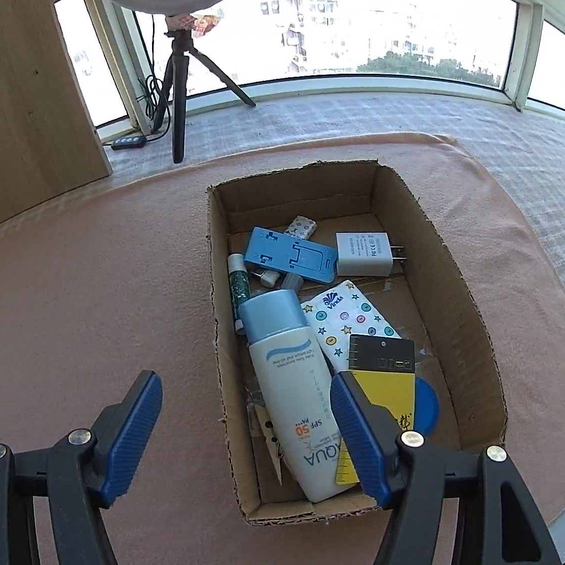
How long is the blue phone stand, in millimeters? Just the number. 79
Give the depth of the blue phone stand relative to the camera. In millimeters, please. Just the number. 261
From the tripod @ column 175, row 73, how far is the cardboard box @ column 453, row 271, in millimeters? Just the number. 406
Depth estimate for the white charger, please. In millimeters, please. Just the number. 238
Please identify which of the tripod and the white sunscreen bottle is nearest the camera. white sunscreen bottle
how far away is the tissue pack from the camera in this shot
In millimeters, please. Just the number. 210
